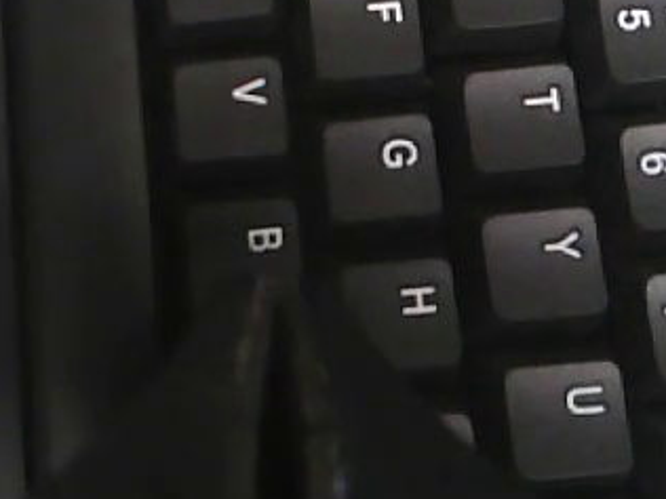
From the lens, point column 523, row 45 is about 0.14 m away.
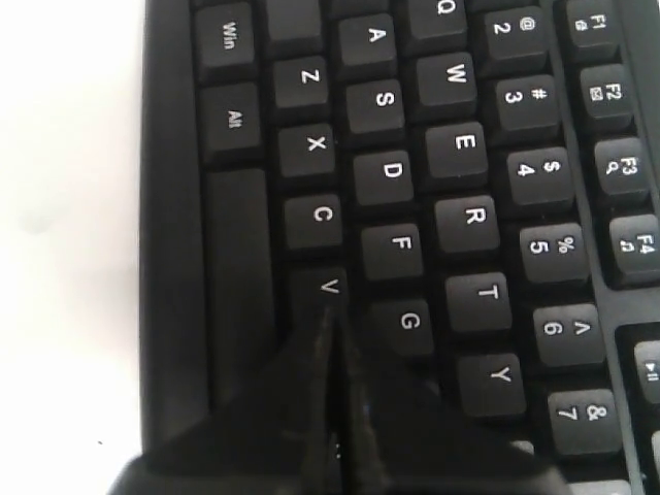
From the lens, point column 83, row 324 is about 0.15 m away.
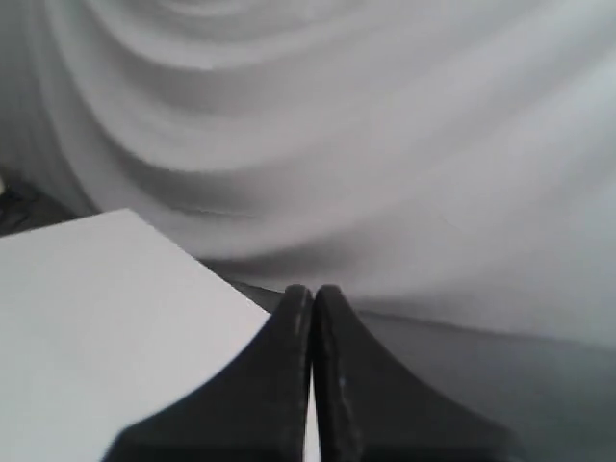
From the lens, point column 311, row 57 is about 0.44 m away.
